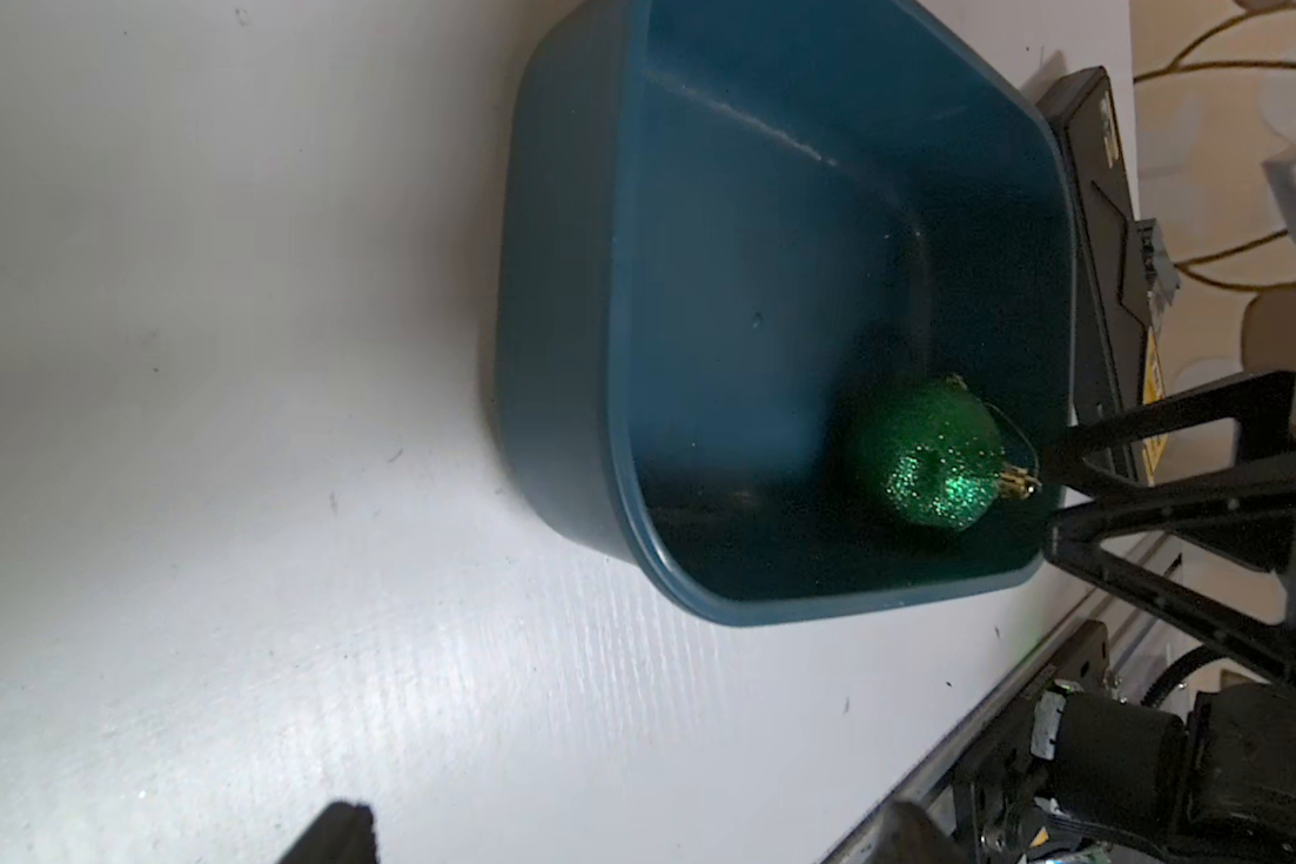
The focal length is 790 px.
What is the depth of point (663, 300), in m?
0.251
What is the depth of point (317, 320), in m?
0.179
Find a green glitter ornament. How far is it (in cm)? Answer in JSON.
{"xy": [931, 466], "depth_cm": 27.8}
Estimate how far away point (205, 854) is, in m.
0.165
